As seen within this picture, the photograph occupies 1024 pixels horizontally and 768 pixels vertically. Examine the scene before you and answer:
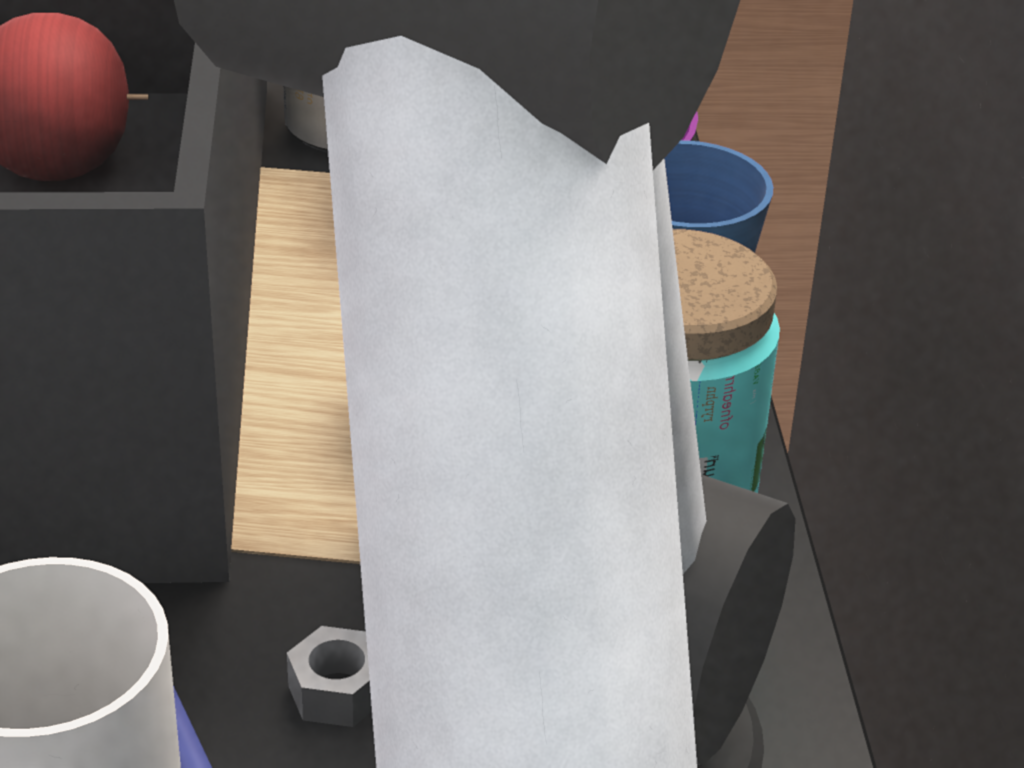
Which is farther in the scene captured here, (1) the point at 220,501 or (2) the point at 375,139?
(1) the point at 220,501

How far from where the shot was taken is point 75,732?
0.59 m

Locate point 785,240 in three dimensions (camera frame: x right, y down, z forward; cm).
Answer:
(35.5, -18.6, 264.1)

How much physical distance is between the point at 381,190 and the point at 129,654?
311mm

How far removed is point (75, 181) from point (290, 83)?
0.62 m

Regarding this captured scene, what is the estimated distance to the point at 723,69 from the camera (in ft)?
9.90

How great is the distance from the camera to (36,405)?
73.5cm

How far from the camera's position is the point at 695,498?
23.16 inches

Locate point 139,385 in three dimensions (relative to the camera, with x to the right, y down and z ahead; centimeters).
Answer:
(-13.4, 0.1, 73.2)

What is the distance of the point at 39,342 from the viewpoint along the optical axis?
71.8cm

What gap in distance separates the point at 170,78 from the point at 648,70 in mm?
732

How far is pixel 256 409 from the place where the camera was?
0.88 m

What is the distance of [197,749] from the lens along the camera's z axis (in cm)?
70.4

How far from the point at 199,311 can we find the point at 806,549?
267mm

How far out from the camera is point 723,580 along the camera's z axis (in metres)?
0.60

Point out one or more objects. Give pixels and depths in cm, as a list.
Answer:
- nut (326, 692): 72.2 cm

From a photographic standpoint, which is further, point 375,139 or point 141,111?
point 141,111

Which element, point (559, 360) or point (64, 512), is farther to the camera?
point (64, 512)
